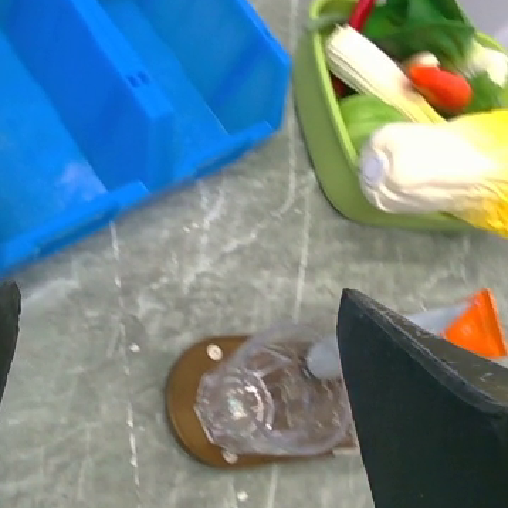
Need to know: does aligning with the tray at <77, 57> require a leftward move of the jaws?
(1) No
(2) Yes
2
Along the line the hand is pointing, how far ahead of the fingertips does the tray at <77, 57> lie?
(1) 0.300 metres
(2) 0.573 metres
1
